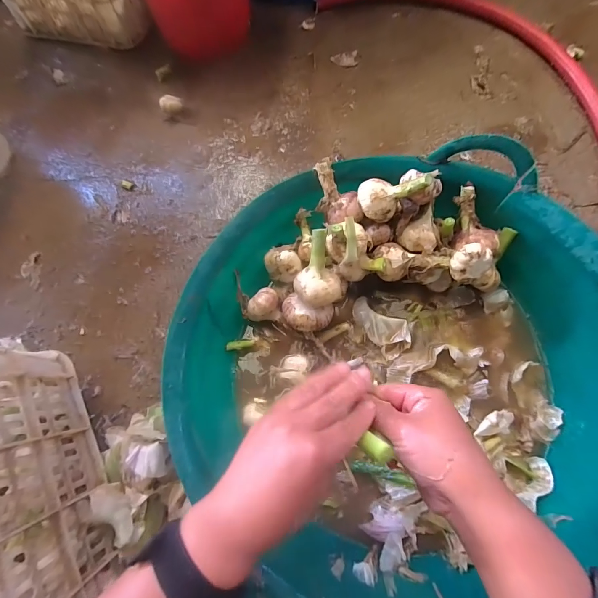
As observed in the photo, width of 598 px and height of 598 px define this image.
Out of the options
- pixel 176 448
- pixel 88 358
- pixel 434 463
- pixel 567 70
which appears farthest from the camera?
pixel 567 70

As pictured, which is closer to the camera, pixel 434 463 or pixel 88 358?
pixel 434 463

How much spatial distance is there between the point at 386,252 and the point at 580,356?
0.28m

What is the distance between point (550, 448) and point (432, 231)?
0.32 meters

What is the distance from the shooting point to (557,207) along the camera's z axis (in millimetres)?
424

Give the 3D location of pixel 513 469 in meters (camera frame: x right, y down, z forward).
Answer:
(0.278, 0.221, 0.432)

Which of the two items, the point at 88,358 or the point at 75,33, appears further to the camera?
the point at 75,33

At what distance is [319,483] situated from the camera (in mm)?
227

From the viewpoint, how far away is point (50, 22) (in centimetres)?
81.7

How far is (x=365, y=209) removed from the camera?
1.432 feet

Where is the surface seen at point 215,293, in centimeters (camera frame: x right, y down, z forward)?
(-11.2, -0.7, 44.5)

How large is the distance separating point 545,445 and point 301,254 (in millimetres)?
413

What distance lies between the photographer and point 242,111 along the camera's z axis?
0.74 meters

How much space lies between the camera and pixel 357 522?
414mm

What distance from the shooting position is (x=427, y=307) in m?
0.51

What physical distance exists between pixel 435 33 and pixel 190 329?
88.3cm

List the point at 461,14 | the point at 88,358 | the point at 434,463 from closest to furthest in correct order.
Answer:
1. the point at 434,463
2. the point at 88,358
3. the point at 461,14

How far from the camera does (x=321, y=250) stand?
42.4cm

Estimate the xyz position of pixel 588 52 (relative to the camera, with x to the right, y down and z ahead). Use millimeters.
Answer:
(666, -565, 766)

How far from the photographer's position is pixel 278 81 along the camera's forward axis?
0.77 metres

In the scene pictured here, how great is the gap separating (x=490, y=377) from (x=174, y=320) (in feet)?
1.42

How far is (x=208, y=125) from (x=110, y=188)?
0.25 metres

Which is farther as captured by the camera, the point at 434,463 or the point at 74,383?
the point at 74,383
